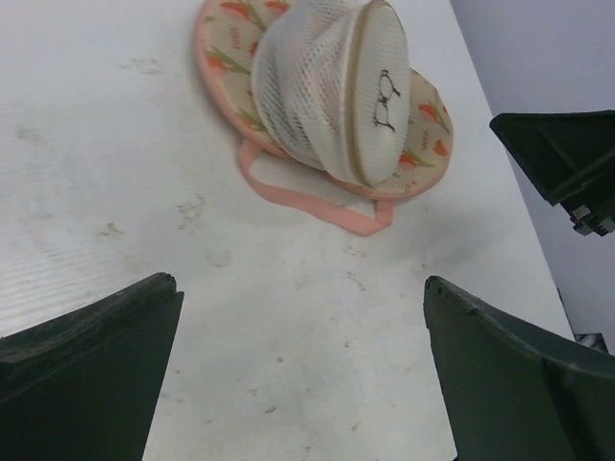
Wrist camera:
Query: From the tips of the fingers, how far is it to the pink strap?
[A] 1949 mm [B] 563 mm [C] 1048 mm [D] 303 mm
Result: D
